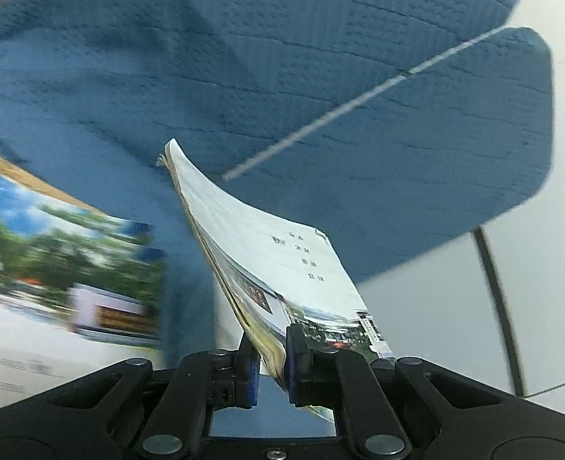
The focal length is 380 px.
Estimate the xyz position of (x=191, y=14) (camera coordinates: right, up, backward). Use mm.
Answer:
(-93, 224, -341)

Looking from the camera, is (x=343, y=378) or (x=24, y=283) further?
(x=24, y=283)

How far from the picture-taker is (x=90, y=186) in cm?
37.7

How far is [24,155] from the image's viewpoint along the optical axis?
0.303m

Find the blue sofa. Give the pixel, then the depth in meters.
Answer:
[277,49], 0.382 meters

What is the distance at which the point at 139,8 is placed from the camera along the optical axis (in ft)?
1.072

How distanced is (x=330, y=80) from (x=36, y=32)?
343mm

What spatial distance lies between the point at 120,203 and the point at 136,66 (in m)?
0.159

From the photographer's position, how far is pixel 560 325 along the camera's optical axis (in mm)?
555

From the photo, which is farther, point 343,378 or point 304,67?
point 304,67

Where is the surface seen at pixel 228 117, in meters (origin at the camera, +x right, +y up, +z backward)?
(-0.065, 0.136, -0.441)

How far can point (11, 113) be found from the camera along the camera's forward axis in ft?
0.989

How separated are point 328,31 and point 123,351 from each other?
375mm

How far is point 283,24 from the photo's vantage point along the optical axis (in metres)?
0.361

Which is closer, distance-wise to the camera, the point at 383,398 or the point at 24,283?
the point at 383,398

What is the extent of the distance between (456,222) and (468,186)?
3.60 inches

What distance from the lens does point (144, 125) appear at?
1.407 feet

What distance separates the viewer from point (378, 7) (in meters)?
0.351
